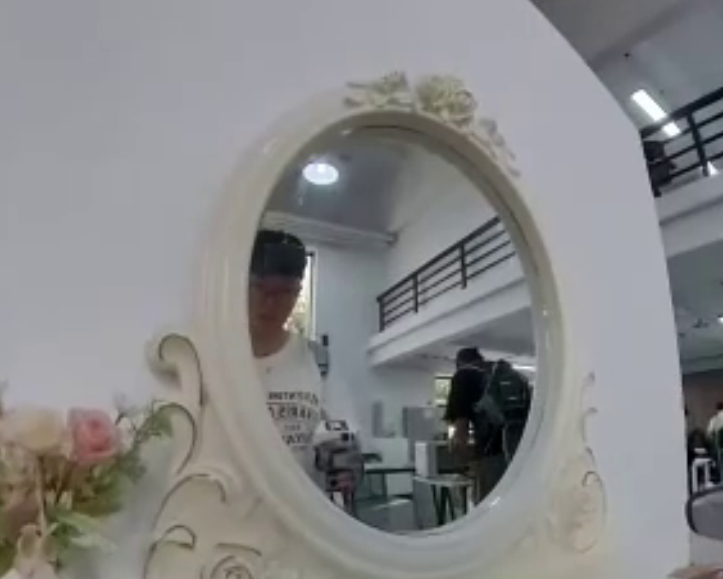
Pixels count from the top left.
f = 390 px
Query: Does point <467, 534> fall at a range of less than 700 mm from the camera? Return a boolean.
Result: True
Query: If you stretched a string from point <449, 175> straight to point <321, 70>, how long would it be, in millimetres?
Result: 250 mm.
Query: Of point <298, 139> and point <449, 175>, which has the smaller depth?
Result: Point <298, 139>.
Query: Find the distance between point <298, 124> and the camera. (Unit: millimetres)
Result: 506 mm.
